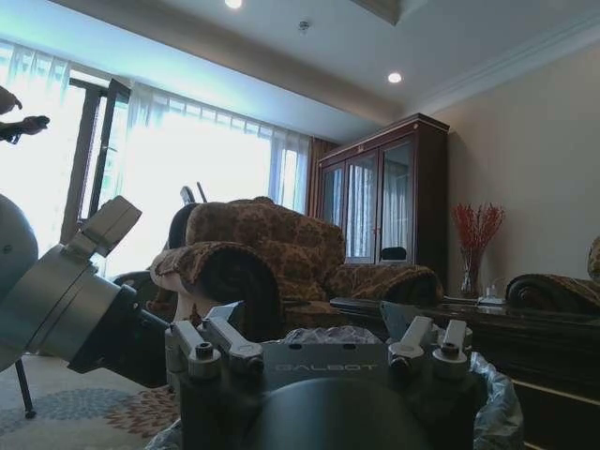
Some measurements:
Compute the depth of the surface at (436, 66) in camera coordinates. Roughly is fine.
3.2 meters
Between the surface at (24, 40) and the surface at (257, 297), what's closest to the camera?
the surface at (257, 297)
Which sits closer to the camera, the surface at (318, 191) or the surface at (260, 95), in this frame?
the surface at (260, 95)
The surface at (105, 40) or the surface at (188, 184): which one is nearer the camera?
the surface at (105, 40)
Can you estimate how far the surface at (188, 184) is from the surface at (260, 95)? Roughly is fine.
1.2 meters
